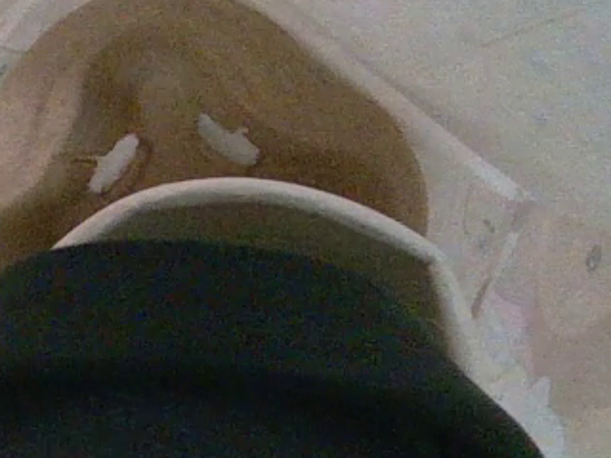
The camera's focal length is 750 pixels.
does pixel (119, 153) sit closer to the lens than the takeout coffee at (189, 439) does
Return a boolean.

false

